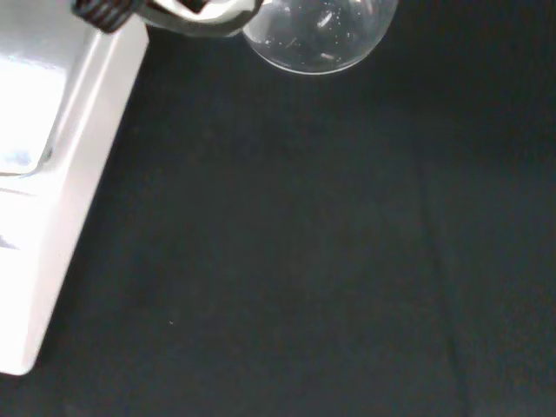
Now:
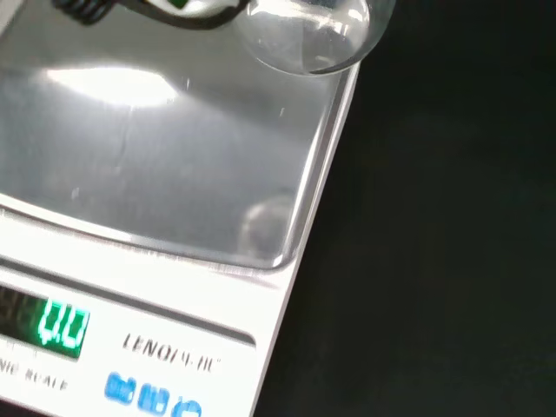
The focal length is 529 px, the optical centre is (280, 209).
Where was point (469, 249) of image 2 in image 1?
[250, 164]
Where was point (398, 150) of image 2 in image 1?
[188, 86]
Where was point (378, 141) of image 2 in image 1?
[170, 78]
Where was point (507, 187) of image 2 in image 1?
[284, 110]
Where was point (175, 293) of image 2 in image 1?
out of view
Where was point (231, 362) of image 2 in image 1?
[6, 265]
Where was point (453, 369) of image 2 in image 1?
[235, 263]
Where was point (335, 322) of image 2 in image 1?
[129, 235]
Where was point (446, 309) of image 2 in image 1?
[229, 215]
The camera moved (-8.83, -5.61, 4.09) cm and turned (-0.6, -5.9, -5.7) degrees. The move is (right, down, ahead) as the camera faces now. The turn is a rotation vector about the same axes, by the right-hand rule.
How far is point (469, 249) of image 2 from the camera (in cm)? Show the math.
Same point in image 1: (250, 164)
Lens distortion: small
Without the rotation = (250, 164) rotated by (0.6, 5.9, 5.7) degrees = (309, 158)
Disparity in x = 309 - 469 = -160 px
Pixels from centre = 309 - 280 = 29 px
Depth = (focal length * move right - pixels from centre * move ahead) / disparity = (529 * (-8.83) - 29 * 4.09) / (-160) = (-4671.07 - 118.61) / (-160) = -4789.68 / (-160) = 29.9 cm
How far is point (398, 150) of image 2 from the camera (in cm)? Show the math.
Same point in image 1: (188, 86)
Lens distortion: small
Without the rotation = (188, 86) rotated by (0.6, 5.9, 5.7) degrees = (256, 76)
Disparity in x = 256 - 398 = -142 px
Pixels from centre = 256 - 280 = -24 px
Depth = (focal length * move right - pixels from centre * move ahead) / disparity = (529 * (-8.83) - (-24) * 4.09) / (-142) = (-4671.07 - (-98.16)) / (-142) = -4572.91 / (-142) = 32.2 cm
